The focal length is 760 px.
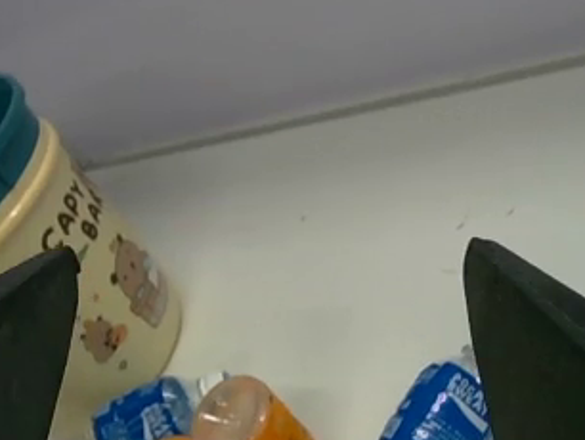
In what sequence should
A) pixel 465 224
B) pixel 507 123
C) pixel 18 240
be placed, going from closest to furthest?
pixel 18 240 < pixel 465 224 < pixel 507 123

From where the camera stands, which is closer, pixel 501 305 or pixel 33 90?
pixel 501 305

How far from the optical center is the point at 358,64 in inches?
34.00

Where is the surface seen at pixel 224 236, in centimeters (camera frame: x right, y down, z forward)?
(-7.4, 1.7, 83.6)

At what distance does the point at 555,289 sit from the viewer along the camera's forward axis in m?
0.117

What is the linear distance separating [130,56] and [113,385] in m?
0.451

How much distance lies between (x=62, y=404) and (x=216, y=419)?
9.61 inches

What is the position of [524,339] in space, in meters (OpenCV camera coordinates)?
(0.034, 0.018, 0.113)

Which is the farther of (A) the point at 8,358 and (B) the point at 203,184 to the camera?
(B) the point at 203,184

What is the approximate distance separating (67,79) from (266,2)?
345 millimetres

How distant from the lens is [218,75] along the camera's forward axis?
0.944 metres

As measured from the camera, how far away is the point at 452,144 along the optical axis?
29.60 inches

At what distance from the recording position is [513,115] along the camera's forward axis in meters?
0.737

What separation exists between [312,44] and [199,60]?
156 mm

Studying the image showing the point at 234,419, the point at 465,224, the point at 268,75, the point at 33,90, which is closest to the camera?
the point at 234,419

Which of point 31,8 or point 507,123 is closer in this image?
point 507,123

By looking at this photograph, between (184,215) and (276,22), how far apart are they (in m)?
0.251

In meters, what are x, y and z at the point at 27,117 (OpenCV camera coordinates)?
(-0.217, -0.084, 0.615)

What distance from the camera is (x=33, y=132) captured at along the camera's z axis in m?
0.617

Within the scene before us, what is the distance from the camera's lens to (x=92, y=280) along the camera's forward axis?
65.5cm

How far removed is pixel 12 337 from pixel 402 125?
0.726 metres

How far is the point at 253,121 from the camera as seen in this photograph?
98.3 centimetres

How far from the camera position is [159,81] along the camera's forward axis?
3.223 ft
